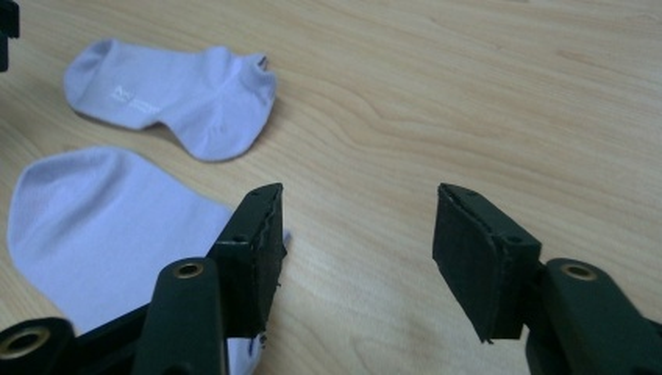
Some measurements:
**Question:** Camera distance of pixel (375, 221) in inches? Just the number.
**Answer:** 6.6

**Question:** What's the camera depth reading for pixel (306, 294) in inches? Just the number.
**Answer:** 6.0

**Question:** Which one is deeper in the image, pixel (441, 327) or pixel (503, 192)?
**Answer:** pixel (503, 192)

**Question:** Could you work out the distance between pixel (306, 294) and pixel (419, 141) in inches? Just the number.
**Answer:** 4.1

